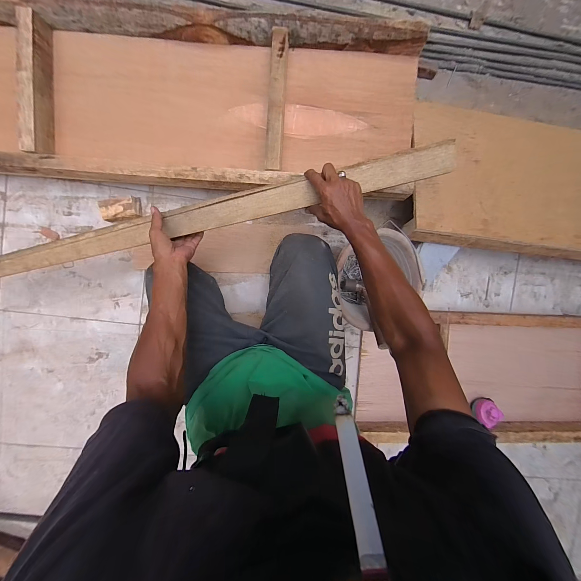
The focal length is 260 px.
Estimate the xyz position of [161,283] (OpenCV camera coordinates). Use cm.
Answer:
(-22.9, -1.3, 45.4)

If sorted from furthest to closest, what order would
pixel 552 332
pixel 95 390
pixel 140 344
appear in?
pixel 552 332 > pixel 95 390 > pixel 140 344

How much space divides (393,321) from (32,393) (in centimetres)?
105.2

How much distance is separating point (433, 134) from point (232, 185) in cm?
60.5

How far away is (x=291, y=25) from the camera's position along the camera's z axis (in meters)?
0.633

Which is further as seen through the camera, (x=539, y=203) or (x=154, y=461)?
(x=539, y=203)

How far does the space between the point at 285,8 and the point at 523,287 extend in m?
1.174

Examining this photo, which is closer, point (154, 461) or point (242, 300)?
point (154, 461)

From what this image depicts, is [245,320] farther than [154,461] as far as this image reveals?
Yes

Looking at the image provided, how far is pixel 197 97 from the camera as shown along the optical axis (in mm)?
700

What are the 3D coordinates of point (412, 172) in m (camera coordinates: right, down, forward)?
(0.240, -0.232, 0.501)

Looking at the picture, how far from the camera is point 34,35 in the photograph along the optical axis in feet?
2.063

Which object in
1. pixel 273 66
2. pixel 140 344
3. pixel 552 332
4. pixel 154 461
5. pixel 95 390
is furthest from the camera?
pixel 552 332

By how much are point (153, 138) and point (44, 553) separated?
82.1 cm

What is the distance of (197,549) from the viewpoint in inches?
7.14

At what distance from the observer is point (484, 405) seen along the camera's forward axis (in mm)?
813

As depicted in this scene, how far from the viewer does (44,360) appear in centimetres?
77.2

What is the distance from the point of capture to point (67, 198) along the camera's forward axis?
2.450 ft

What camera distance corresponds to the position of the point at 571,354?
2.874 feet

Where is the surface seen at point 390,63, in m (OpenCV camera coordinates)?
(0.267, -0.609, 0.684)

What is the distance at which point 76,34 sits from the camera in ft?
2.231

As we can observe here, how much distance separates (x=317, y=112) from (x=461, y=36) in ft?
1.953

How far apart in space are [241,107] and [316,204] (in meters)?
0.404
